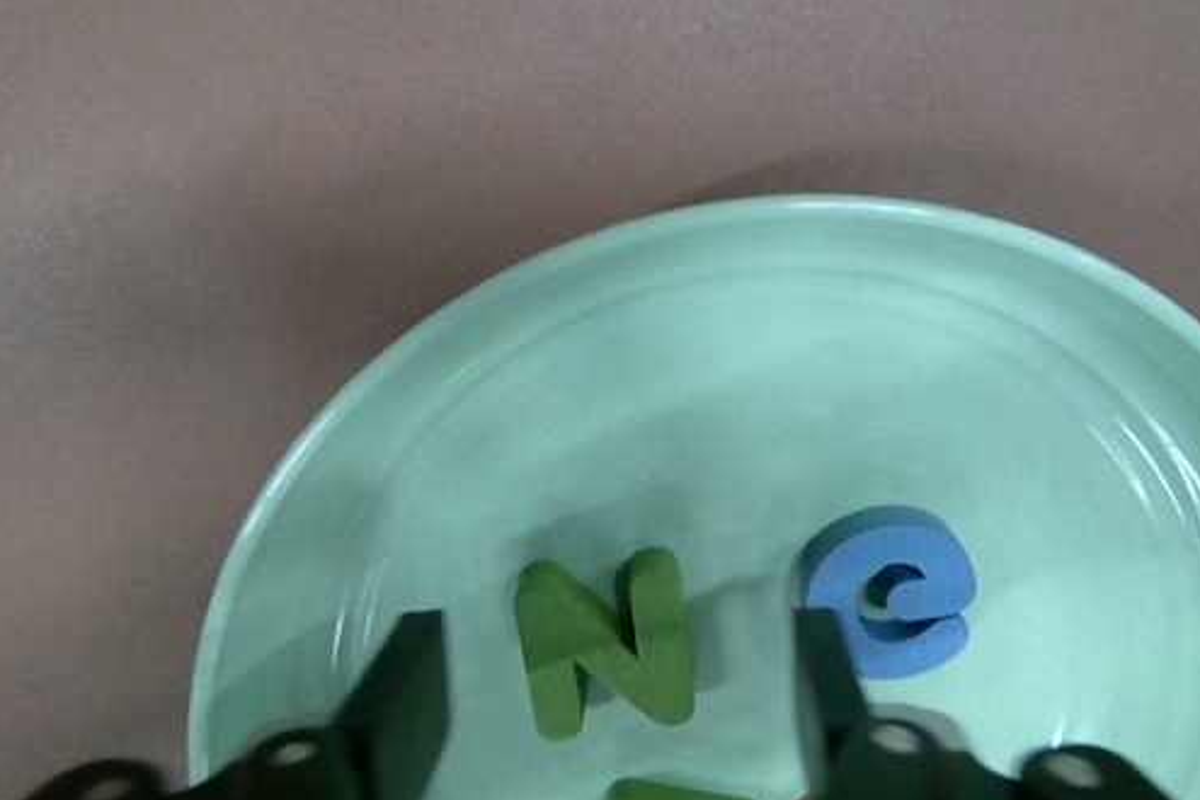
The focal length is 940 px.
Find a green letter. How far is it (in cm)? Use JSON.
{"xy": [573, 638], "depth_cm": 16.6}
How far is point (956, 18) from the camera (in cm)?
15.5
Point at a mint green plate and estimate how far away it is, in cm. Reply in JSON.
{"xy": [713, 379], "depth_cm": 16.3}
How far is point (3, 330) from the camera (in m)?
0.160
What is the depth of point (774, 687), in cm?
17.8
